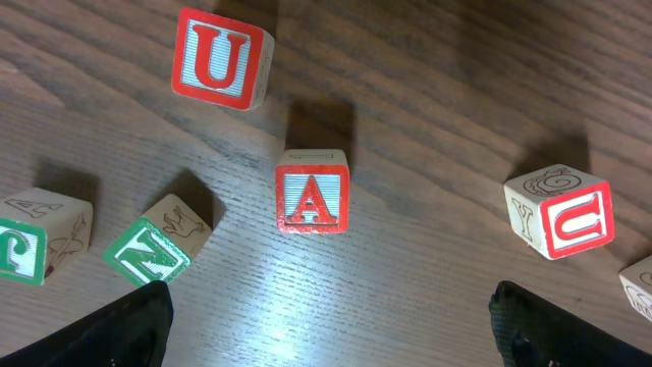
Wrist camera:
If you cut out the cube @ 46,218 and the block @ 560,208 and pasted them in a row keeping their left-to-right order, which would be leftmost, the block @ 560,208 or the cube @ 46,218?
Answer: The cube
Passing an item from the spot of the cube @ 46,218 to the spot of the block @ 560,208, which image direction does it move: left or right?
Answer: Right
